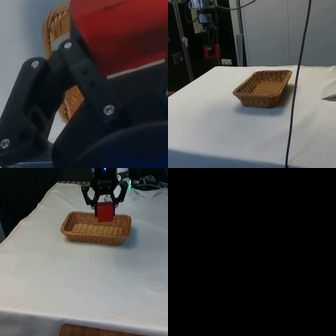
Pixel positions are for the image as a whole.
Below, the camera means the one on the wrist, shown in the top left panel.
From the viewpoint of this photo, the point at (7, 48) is 543 mm away.
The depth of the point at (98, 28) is 179 mm.
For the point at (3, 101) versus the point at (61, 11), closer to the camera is the point at (61, 11).
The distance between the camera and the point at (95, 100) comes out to 146 mm.
